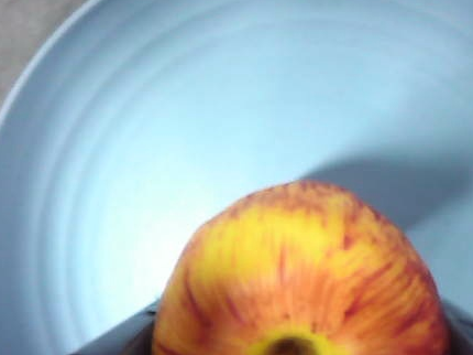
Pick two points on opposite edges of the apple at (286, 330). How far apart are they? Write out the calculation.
Physical span ≈ 5.9 cm
Opposite edges: (154, 330), (447, 330)
Apparent span = 447 - 154 = 293 px
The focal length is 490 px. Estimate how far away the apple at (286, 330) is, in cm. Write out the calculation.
Distance = focal length * physical span / apparent span = 490 * 5.9 / 293 = 9.9 cm
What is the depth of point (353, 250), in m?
0.093
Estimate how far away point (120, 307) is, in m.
0.164
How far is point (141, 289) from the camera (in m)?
0.163
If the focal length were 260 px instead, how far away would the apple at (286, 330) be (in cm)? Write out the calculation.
Distance = focal length * physical span / apparent span = 260 * 5.9 / 293 = 5.2 cm
